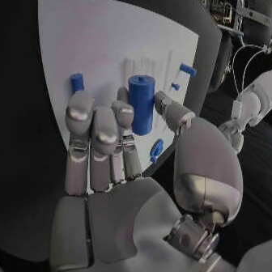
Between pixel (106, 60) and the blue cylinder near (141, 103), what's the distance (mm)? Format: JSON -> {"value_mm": 68}
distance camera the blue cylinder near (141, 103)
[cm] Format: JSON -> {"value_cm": 12.7}
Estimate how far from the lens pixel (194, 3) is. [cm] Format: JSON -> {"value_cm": 16.4}
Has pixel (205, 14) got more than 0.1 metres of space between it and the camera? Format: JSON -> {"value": true}
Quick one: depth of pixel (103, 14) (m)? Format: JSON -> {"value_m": 0.092}
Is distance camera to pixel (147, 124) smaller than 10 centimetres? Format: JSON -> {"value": false}
